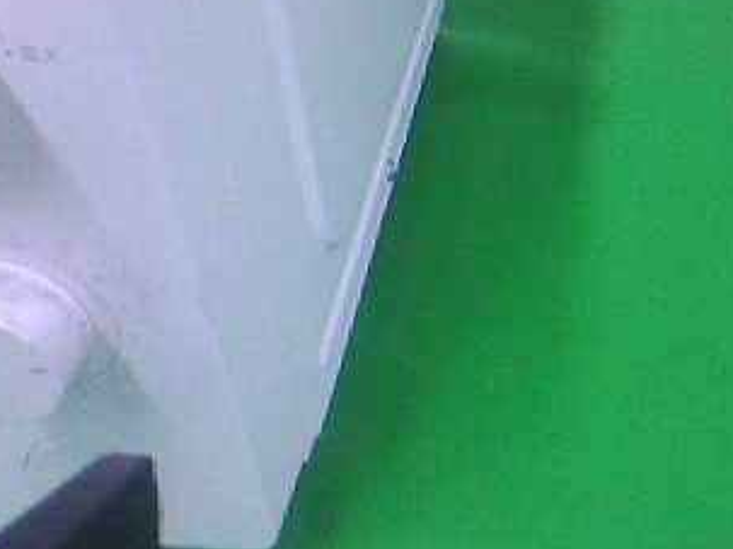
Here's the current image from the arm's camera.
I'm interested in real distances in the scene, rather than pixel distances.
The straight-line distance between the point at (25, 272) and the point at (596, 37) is 12.7 in.
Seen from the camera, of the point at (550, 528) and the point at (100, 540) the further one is the point at (550, 528).
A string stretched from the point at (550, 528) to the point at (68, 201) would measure 6.8 in.
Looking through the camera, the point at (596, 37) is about 20.9 in away.
